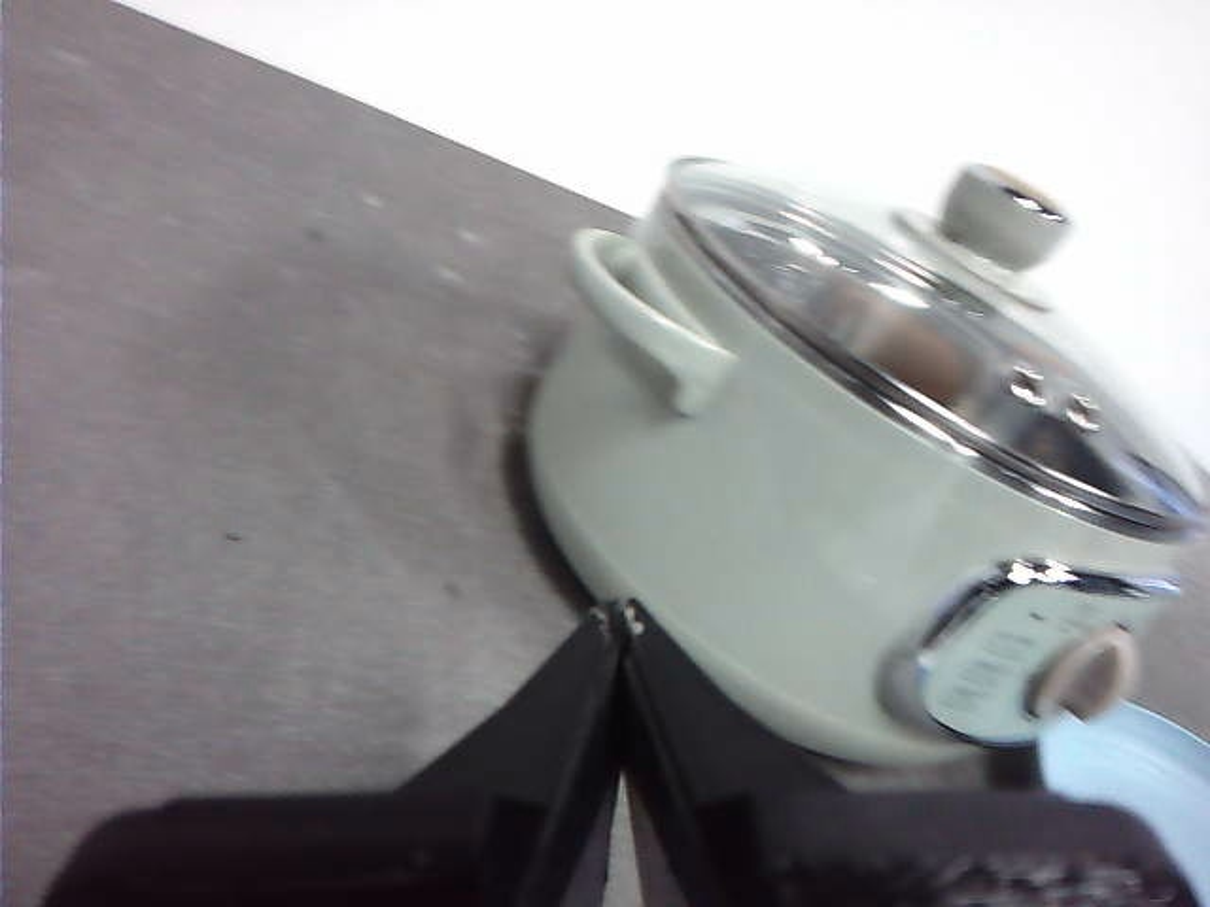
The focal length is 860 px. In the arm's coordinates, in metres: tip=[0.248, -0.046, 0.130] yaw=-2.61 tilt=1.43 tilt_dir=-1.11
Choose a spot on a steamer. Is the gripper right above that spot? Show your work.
Steamer: at (796, 550)
Going straight down, the gripper lands: below the picture
Offset right in the picture ≈ 0.076 m
Offset up in the picture ≈ 0.108 m
Picture right, in the arm's axes = (cos(yaw), sin(yaw)) = (cos(-2.61), sin(-2.61)) = (-0.862, -0.507)
Picture up, in the arm's axes = (-sin(yaw), cos(yaw)) = (0.507, -0.862)
Move = offset right × picture right + offset up × picture up = 0.076 × (-0.862, -0.507) + 0.108 × (0.507, -0.862) = (-0.011, -0.132) m
New position = tip + move = (0.248, -0.046) + (-0.011, -0.132) = (0.237, -0.178) m
Distance to move = √((-0.011)² + (-0.132)²) = 0.132 m
Lined up (within 0.02 m)? 0.132 ≥ 0.02, so no
